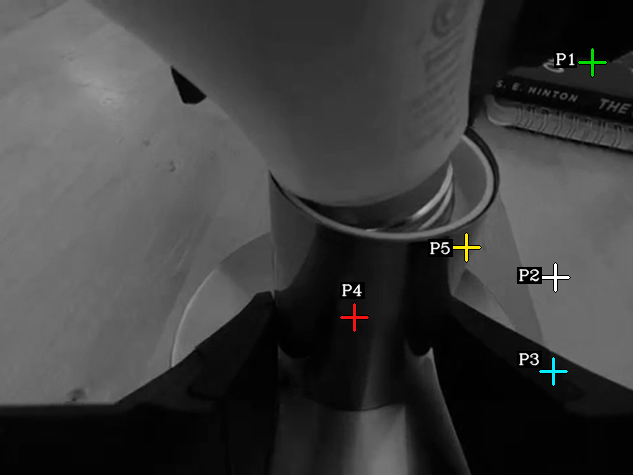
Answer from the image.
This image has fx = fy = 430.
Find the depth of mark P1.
0.279 m
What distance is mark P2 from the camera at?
0.179 m
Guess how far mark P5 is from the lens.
0.078 m
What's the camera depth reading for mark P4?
0.085 m
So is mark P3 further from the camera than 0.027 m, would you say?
yes
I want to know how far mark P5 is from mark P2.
0.125 m
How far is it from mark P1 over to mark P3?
0.291 m
